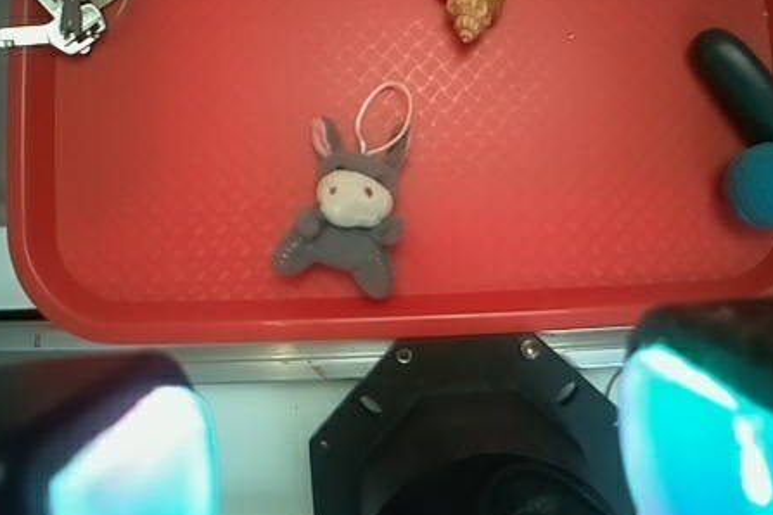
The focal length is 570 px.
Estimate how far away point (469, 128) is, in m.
0.289
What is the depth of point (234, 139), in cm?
28.5
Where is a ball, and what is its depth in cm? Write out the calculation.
Location: (766, 185)
Edge pixels: (771, 144), (771, 230)
Size in pixels = 230 - 144 = 86 px
Actual size ~ 4.1 cm
Depth = focal length * actual size / size in pixels = 570 * 4.1 / 86 = 27.2 cm
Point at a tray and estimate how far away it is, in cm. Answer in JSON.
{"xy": [37, 216], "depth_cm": 27.0}
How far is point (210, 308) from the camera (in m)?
0.274
